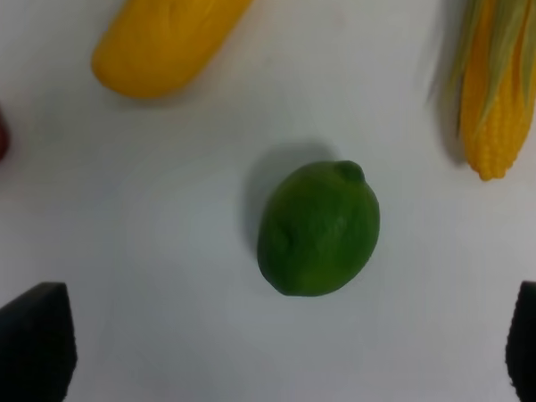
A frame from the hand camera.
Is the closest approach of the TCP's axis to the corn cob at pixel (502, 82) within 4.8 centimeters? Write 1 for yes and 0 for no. 0
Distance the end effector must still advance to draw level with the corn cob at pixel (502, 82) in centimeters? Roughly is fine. The corn cob at pixel (502, 82) is 16 centimeters ahead.
